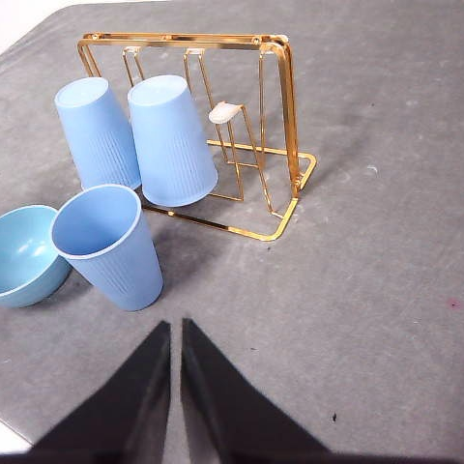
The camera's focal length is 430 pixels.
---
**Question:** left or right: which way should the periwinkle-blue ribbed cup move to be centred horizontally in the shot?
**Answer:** right

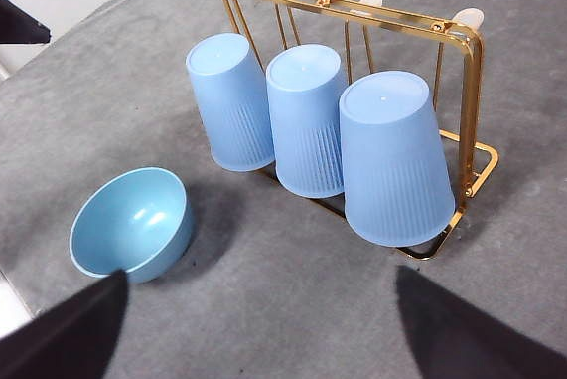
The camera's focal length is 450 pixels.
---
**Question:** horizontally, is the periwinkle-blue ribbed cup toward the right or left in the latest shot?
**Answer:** right

